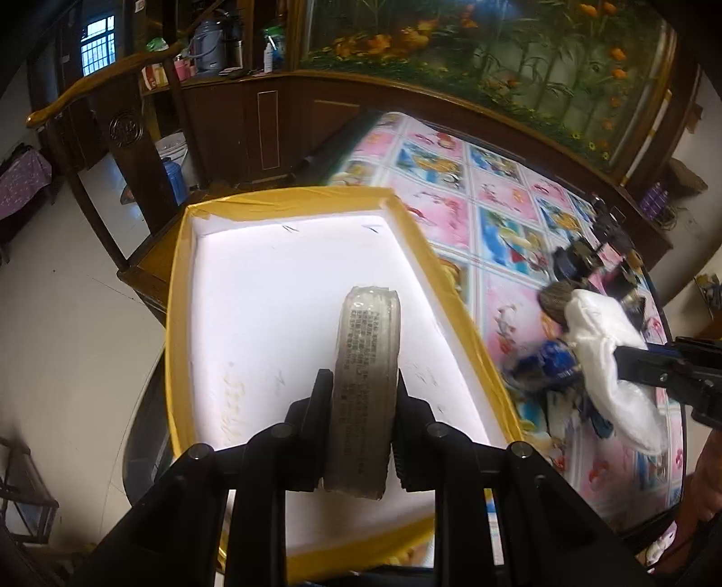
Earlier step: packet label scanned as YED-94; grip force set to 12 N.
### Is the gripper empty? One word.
No

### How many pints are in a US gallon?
8 pints

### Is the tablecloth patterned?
Yes, with colourful pictures.

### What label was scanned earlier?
The label scanned earlier was YED-94.

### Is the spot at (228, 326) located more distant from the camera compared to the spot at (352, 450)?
Yes.

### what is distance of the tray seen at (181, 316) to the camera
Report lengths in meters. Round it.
0.19 metres.

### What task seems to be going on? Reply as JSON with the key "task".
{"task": "moving a wrapped packet over a shallow box with a gripper"}

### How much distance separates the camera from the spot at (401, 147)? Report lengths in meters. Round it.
0.46 metres.

